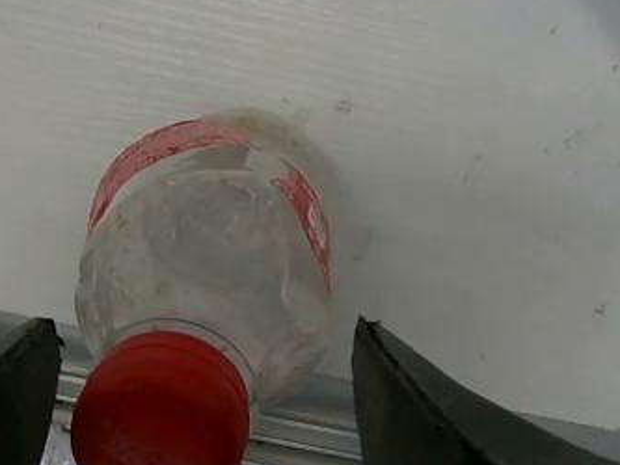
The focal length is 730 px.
Depth-wise, of the surface at (300, 296) and the surface at (574, 400), the nearer is the surface at (300, 296).
Measured from the camera, the surface at (542, 385) is 29.3 centimetres away.
Of the surface at (194, 60) and the surface at (133, 309), the shallower in depth is the surface at (133, 309).
Ranking the surface at (110, 136) and the surface at (118, 382) by depth, the farther comes out as the surface at (110, 136).
The estimated distance from the surface at (574, 400) to the surface at (110, 136) is 20.6 centimetres.
